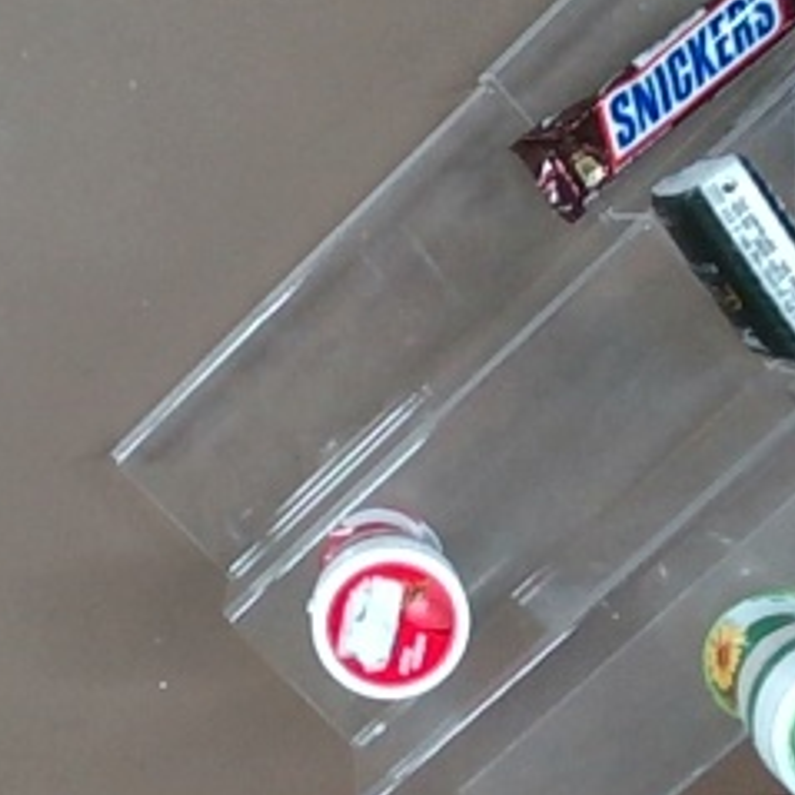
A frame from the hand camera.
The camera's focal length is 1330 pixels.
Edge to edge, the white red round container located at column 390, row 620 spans 0.05 m.
